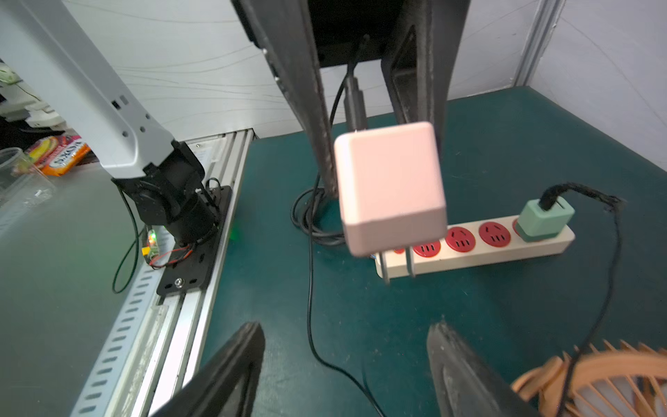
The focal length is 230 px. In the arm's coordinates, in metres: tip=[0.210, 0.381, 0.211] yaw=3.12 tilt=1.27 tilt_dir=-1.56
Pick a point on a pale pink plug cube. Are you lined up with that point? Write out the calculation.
Pale pink plug cube: pixel (387, 164)
Spot straight below the gripper: (355, 412)
Error right in the picture ≈ 0.019 m
Error up in the picture ≈ 0.031 m
Picture right, in the arm's axes = (cos(yaw), sin(yaw)) = (cos(3.12), sin(3.12)) = (-1.000, 0.022)
Picture up, in the arm's axes = (-sin(yaw), cos(yaw)) = (-0.022, -1.000)
Move = error right × picture right + error up × picture up = 0.019 × (-1.000, 0.022) + 0.031 × (-0.022, -1.000) = (-0.020, -0.031) m
Target = tip + move = (0.210, 0.381) + (-0.020, -0.031) = (0.190, 0.350) m
Distance to move = √((-0.020)² + (-0.031)²) = 0.037 m
Lined up (within 0.02 m)? 0.037 ≥ 0.02, so no
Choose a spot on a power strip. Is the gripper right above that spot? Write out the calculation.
Power strip: pixel (448, 259)
Spot straight below the gripper: (355, 412)
Error right in the picture ≈ 0.125 m
Error up in the picture ≈ 0.139 m
Picture right, in the arm's axes = (cos(yaw), sin(yaw)) = (cos(3.12), sin(3.12)) = (-1.000, 0.022)
Picture up, in the arm's axes = (-sin(yaw), cos(yaw)) = (-0.022, -1.000)
Move = error right × picture right + error up × picture up = 0.125 × (-1.000, 0.022) + 0.139 × (-0.022, -1.000) = (-0.128, -0.136) m
Target = tip + move = (0.210, 0.381) + (-0.128, -0.136) = (0.082, 0.245) m
Distance to move = √((-0.128)² + (-0.136)²) = 0.187 m
Lined up (within 0.02 m)? 0.187 ≥ 0.02, so no
